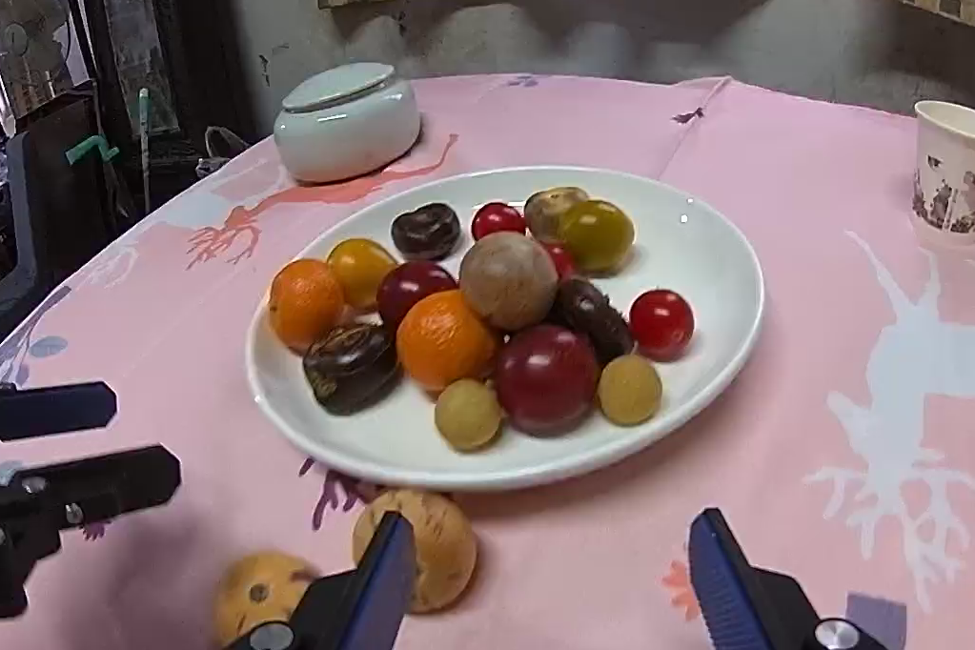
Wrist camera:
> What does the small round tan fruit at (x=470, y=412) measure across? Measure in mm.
27 millimeters.
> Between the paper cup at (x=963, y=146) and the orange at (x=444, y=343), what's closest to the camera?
The orange.
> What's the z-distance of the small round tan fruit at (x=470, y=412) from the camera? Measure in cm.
22.0 centimeters.
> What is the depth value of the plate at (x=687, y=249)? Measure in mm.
314 millimeters.
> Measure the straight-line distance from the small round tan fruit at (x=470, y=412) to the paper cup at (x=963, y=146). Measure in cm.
32.4 centimeters.
